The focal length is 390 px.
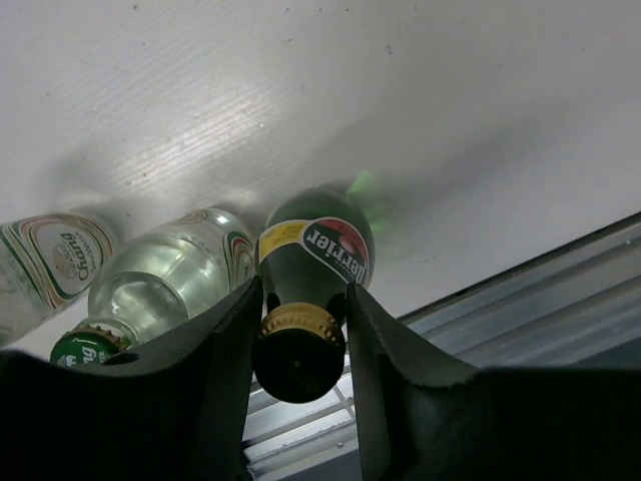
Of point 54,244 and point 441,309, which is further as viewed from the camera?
point 441,309

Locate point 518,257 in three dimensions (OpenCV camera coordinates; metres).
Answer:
(0.149, 0.010, 0.291)

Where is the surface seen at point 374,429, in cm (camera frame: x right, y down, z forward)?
(1.0, 3.4, 7.1)

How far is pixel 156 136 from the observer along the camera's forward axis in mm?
279

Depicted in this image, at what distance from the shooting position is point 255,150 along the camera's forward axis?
0.916 ft

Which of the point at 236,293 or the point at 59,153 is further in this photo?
the point at 59,153

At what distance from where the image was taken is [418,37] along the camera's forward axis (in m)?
0.256

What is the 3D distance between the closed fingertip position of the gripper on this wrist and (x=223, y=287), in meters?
0.074

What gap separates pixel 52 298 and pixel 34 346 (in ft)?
0.468

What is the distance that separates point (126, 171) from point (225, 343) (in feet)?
0.786

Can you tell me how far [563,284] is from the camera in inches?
11.48

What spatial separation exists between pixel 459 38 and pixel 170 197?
0.750ft

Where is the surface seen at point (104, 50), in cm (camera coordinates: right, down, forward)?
(-14.7, -13.2, 26.6)

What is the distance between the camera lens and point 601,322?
11.70 inches

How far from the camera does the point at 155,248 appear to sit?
0.609ft

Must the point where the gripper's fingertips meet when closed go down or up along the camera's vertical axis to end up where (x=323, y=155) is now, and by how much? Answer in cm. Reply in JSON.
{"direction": "up", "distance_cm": 7.9}

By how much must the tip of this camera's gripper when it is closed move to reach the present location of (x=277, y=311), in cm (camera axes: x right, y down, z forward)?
(-0.7, 0.3, -2.8)

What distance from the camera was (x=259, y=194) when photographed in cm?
28.7

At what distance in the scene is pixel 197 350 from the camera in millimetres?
81

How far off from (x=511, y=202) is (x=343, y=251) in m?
0.173

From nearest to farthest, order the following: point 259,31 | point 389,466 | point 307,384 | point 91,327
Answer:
1. point 389,466
2. point 307,384
3. point 91,327
4. point 259,31

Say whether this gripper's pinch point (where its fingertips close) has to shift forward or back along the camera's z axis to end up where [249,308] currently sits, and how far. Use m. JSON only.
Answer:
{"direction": "back", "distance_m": 0.027}

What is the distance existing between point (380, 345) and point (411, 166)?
21.2 cm

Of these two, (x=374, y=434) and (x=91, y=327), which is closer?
(x=374, y=434)

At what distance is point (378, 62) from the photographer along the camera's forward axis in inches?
10.28

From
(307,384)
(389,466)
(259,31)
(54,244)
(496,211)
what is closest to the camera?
(389,466)

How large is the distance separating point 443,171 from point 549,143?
0.075 m
